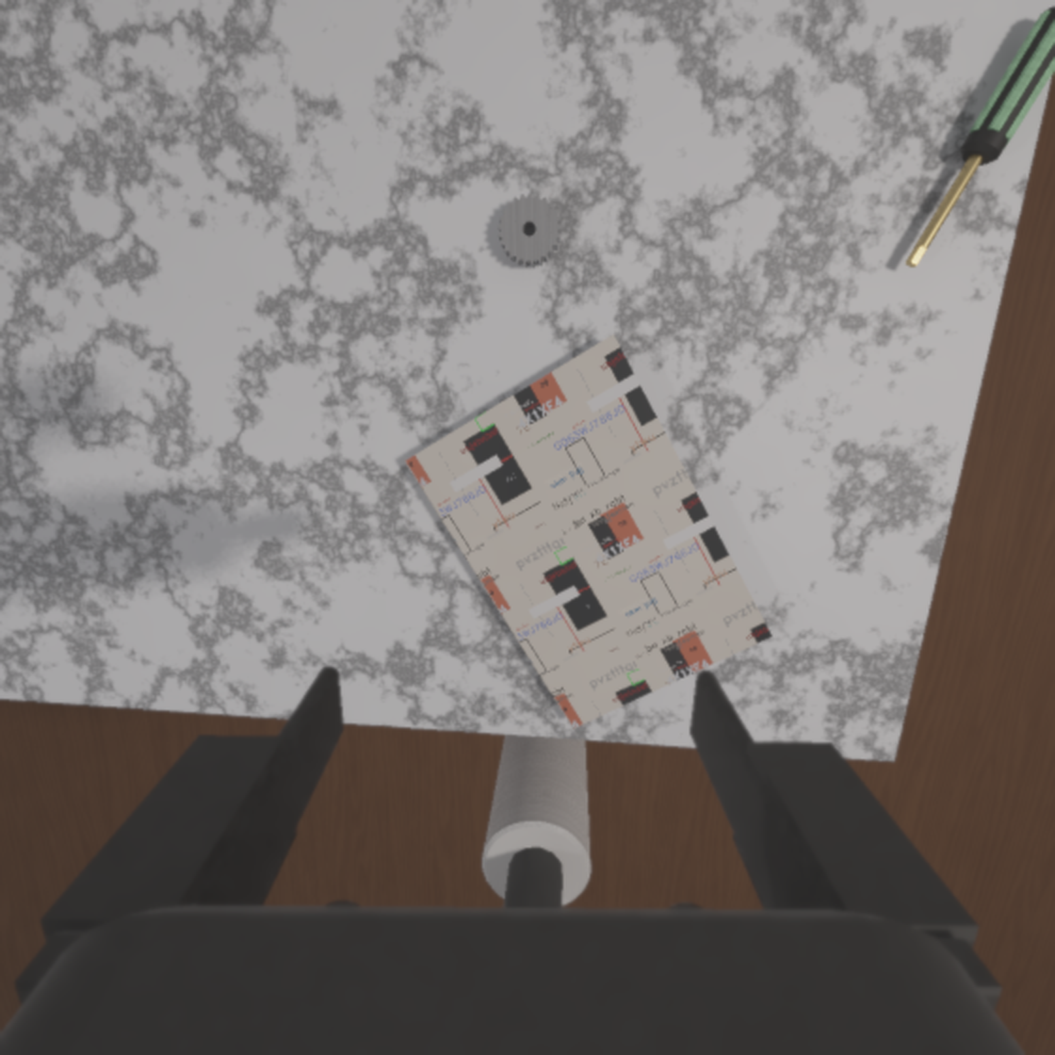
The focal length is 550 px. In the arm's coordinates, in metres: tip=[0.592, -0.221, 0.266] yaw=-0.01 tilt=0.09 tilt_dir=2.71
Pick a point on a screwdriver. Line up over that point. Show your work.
Screwdriver: at (999, 119)
Spot straight below the gripper: (553, 484)
Gap right in the picture ≈ 0.237 m
Gap up in the picture ≈ 0.212 m
Picture right, in the arm's axes = (cos(yaw), sin(yaw)) = (cos(-0.01), sin(-0.01)) = (1.000, -0.010)
Picture up, in the arm's axes = (-sin(yaw), cos(yaw)) = (0.010, 1.000)
Move = gap right × picture right + gap up × picture up = 0.237 × (1.000, -0.010) + 0.212 × (0.010, 1.000) = (0.239, 0.210) m
Target = tip + move = (0.592, -0.221) + (0.239, 0.210) = (0.831, -0.011) m
Length of the move = √(0.239² + 0.210²) = 0.318 m
Lined up to begin with (within 0.02 m)? 0.318 ≥ 0.02, so no
